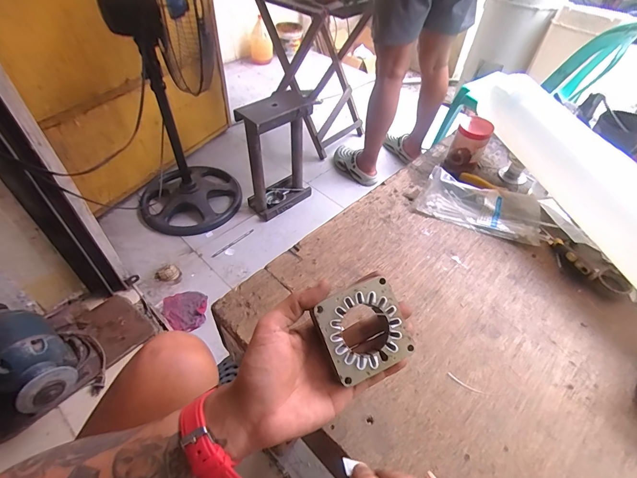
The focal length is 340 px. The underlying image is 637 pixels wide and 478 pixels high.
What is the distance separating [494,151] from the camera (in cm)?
70.2

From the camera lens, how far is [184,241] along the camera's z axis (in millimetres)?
1465

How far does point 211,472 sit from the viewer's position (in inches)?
10.26

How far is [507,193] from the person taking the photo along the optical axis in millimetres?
569

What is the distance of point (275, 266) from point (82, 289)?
84.3cm

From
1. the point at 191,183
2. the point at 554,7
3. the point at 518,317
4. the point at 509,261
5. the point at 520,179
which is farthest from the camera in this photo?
the point at 554,7

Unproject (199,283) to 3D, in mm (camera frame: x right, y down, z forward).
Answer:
(-446, 167, 1292)

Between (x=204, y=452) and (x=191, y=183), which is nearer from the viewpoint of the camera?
(x=204, y=452)

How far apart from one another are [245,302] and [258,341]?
0.181m

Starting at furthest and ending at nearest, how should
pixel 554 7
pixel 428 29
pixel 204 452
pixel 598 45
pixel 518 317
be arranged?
pixel 554 7 → pixel 428 29 → pixel 598 45 → pixel 518 317 → pixel 204 452

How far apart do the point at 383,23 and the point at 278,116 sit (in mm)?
472

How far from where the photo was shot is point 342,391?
298mm

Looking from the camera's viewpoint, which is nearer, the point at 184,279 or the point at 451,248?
the point at 451,248

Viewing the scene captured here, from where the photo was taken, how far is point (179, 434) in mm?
274

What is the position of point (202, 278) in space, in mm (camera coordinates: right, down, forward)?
(-441, 149, 1309)

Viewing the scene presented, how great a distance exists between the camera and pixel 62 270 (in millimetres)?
938

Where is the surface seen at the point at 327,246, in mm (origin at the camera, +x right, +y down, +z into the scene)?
(14, 11, 520)

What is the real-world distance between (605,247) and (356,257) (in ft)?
1.256

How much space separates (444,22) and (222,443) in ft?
4.673

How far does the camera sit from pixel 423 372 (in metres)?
0.396

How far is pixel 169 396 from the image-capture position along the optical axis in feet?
1.141

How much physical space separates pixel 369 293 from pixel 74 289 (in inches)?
40.65

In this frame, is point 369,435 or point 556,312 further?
point 556,312
